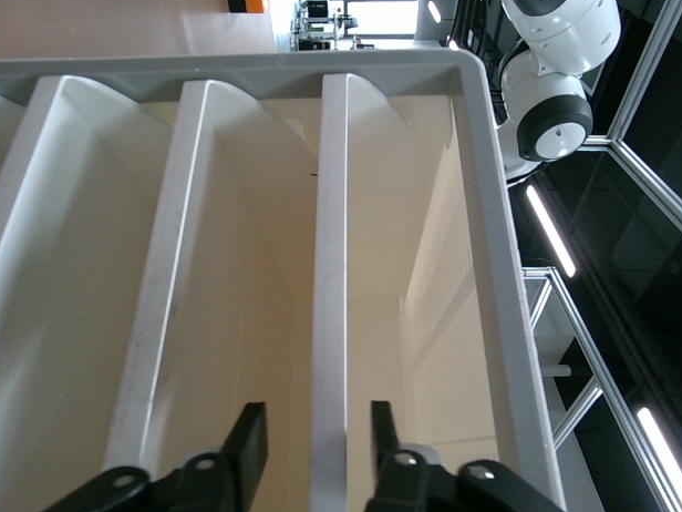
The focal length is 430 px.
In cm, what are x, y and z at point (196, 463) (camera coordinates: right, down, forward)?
(-3.9, 5.6, 11.5)

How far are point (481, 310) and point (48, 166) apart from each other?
0.20 metres

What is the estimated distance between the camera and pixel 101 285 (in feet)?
0.74

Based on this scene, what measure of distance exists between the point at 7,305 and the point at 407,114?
0.666ft

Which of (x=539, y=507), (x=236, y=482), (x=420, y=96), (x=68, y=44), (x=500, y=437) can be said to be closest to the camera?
(x=539, y=507)

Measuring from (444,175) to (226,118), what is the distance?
12.7 centimetres

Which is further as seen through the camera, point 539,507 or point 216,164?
point 216,164

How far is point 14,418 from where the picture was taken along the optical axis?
170 millimetres

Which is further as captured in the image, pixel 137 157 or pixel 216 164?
pixel 137 157

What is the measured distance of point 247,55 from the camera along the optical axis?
211 millimetres

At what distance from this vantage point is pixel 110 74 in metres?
0.21

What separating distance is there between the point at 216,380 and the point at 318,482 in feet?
0.31

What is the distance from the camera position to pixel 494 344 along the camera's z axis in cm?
15.6

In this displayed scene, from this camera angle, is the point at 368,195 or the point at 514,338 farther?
the point at 368,195

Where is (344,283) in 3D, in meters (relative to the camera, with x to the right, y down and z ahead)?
(0.001, 0.010, 0.163)

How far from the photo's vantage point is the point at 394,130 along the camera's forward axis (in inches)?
9.18

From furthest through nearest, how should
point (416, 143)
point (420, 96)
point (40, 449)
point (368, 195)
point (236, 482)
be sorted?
point (368, 195)
point (416, 143)
point (420, 96)
point (40, 449)
point (236, 482)

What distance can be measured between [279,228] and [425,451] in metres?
0.20

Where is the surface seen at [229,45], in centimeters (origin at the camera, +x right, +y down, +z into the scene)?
(-20.9, -39.4, 80.9)

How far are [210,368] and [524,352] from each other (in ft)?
0.46

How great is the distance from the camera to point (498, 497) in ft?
0.32

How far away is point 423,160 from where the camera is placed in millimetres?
257

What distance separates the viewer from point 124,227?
0.25 m
